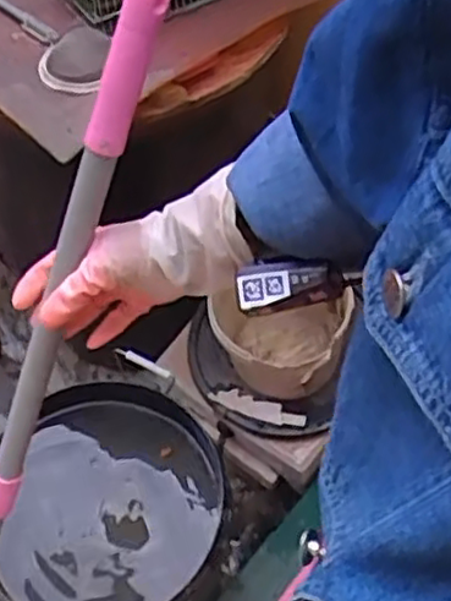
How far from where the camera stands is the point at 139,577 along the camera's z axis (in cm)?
117.7

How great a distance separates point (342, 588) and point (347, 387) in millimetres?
78

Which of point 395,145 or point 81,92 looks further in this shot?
point 81,92

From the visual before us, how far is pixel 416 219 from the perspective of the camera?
0.274 meters

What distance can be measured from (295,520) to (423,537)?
3.896 ft

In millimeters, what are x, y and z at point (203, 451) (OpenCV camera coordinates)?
(-35, 230, 1264)

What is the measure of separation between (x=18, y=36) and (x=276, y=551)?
0.912 meters

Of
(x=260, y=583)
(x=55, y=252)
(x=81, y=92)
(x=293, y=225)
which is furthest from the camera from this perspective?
(x=260, y=583)

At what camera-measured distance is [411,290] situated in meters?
0.274

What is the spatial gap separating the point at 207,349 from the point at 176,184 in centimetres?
34.8

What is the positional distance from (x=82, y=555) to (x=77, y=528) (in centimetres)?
4.9

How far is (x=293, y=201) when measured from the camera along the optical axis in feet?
1.664

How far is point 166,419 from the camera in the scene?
4.208 ft

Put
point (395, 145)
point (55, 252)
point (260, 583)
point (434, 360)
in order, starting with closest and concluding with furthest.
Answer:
point (434, 360) → point (395, 145) → point (55, 252) → point (260, 583)

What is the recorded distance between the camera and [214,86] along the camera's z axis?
1140 millimetres

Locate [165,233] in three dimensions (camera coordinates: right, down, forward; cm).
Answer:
(-4.4, -4.9, 57.9)

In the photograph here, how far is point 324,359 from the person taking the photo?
4.407 feet

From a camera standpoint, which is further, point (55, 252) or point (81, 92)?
point (81, 92)

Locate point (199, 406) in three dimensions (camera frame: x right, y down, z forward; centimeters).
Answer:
(-4.9, 19.7, 152.7)

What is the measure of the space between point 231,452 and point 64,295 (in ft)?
3.188

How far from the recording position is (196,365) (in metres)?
1.517

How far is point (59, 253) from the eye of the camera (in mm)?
642
